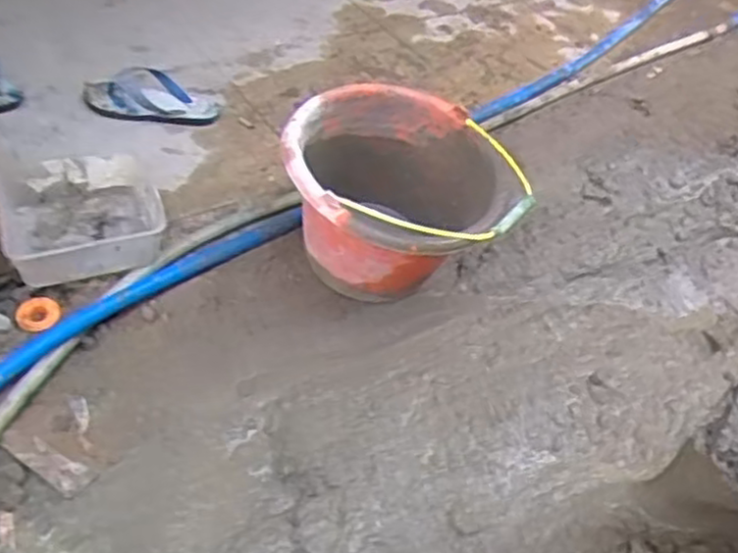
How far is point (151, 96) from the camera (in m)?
1.278
